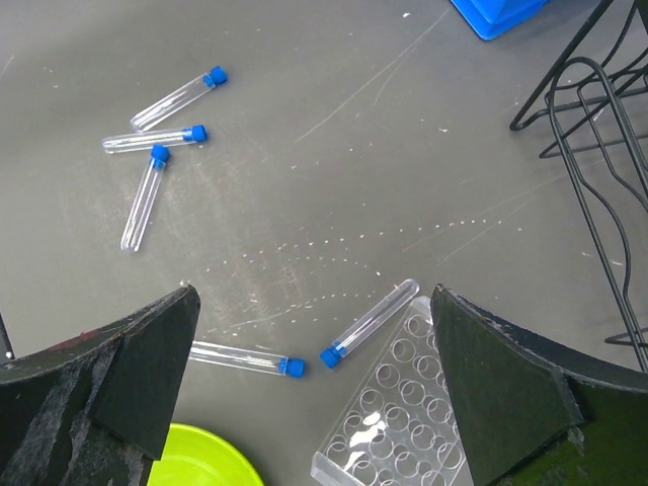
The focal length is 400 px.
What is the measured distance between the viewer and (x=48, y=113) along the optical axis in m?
0.332

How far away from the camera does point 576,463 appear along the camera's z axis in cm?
6.9

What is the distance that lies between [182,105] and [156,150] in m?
0.047

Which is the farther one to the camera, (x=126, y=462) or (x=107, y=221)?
(x=107, y=221)

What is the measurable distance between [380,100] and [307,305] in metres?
0.177

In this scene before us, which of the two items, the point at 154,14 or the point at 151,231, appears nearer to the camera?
the point at 151,231

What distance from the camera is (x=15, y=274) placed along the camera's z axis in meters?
0.304

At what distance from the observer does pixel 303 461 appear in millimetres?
272

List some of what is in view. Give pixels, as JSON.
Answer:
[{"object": "clear perforated rack", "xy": [400, 425]}]

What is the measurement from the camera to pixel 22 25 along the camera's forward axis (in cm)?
35.0

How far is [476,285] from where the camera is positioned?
295 millimetres

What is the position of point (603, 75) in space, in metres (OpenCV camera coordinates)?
(0.147, -0.090, 0.206)

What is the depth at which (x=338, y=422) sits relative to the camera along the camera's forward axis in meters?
0.276

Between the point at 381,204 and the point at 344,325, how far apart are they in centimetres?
9.7

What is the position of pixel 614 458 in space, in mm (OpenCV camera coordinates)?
(45, 33, 61)

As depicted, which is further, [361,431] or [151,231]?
[151,231]

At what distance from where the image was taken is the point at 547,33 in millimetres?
337

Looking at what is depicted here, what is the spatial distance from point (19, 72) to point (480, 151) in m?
0.398
